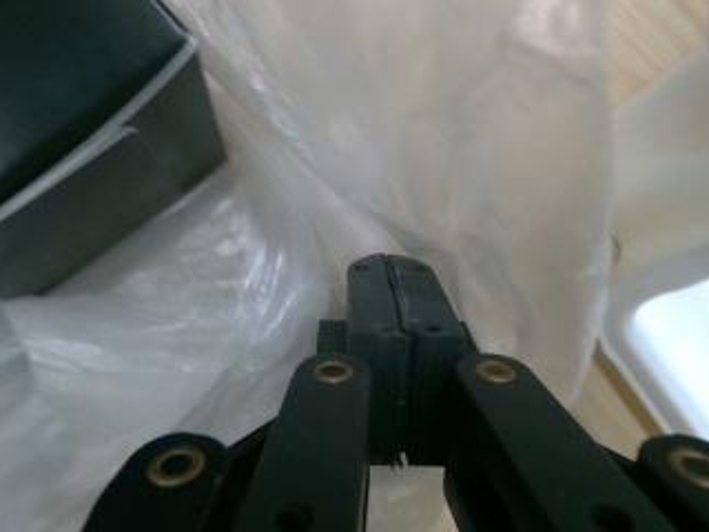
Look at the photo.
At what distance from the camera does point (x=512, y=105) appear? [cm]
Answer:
About 15.7 centimetres
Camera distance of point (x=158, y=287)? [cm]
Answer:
About 13.2 centimetres
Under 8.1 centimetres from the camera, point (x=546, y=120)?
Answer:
No
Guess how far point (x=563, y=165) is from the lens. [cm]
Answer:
About 15.4 centimetres
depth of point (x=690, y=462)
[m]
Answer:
About 0.058 metres
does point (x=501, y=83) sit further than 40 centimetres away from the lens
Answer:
No
